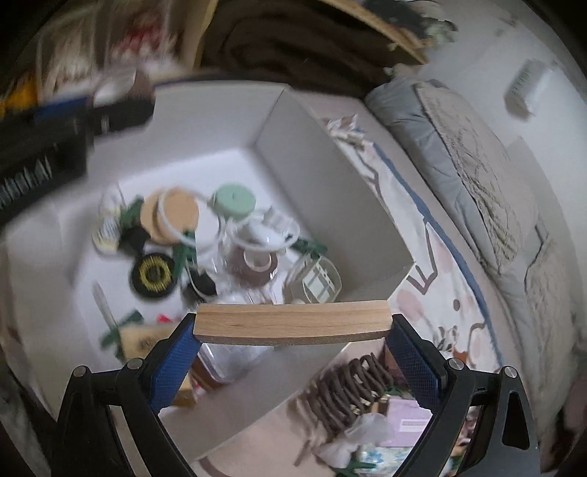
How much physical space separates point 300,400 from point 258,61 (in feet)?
1.759

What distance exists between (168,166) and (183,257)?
0.136 metres

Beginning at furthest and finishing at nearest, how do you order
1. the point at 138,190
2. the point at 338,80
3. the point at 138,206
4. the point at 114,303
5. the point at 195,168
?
the point at 338,80
the point at 195,168
the point at 138,190
the point at 138,206
the point at 114,303

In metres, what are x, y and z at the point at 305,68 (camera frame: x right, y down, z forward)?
(0.022, -0.425, 0.397)

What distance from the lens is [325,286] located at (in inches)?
10.11

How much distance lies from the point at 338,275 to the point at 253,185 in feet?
0.528

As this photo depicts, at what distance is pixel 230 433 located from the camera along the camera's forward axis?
0.089 meters

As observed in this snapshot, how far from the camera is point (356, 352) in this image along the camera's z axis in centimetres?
25.4

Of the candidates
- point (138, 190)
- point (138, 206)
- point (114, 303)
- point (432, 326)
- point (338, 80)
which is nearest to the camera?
point (114, 303)

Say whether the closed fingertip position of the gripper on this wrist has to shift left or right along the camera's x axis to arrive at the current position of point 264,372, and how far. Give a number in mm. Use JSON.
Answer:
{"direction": "left", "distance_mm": 26}

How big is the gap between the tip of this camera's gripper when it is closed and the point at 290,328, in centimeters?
3.2

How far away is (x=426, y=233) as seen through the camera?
1.314 feet

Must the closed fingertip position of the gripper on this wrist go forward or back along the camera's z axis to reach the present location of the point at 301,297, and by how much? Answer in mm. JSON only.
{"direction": "forward", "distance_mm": 107}

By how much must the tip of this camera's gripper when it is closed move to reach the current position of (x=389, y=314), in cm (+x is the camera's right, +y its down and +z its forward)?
(4.5, -0.6, -2.7)

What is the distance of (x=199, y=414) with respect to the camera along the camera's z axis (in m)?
0.128

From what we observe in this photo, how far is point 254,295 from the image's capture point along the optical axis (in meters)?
0.224

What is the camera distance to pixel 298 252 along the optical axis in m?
0.278

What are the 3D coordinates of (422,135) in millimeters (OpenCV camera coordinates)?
(389, -359, 548)

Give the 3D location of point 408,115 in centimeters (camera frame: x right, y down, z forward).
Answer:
(35.0, -42.6, 54.3)

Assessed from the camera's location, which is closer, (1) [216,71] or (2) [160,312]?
(2) [160,312]

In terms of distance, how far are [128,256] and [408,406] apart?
0.366 metres

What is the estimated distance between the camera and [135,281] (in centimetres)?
16.9

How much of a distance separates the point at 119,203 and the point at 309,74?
490 millimetres

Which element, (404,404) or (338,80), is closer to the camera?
(404,404)

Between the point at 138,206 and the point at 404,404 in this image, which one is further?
the point at 404,404

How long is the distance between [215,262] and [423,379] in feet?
0.692

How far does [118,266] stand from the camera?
0.582ft
